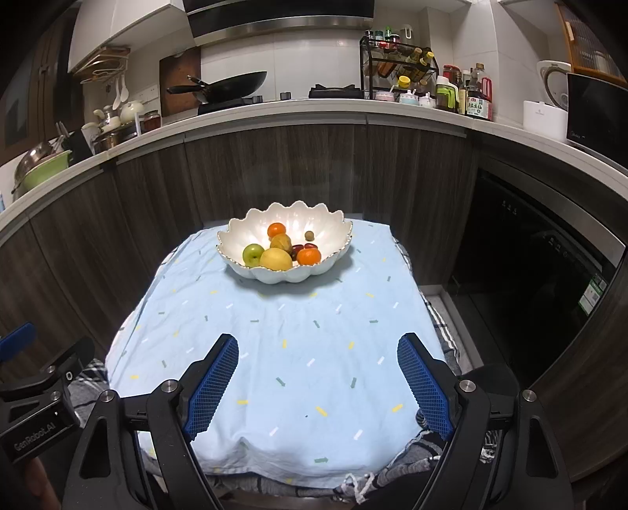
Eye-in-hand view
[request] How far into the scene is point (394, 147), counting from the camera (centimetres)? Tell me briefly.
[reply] Point (394, 147) sits about 65.5 centimeters away.
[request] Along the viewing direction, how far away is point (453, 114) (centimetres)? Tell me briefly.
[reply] Around 54.8 centimeters.
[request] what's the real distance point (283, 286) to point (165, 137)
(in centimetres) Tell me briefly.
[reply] 66.6 centimeters
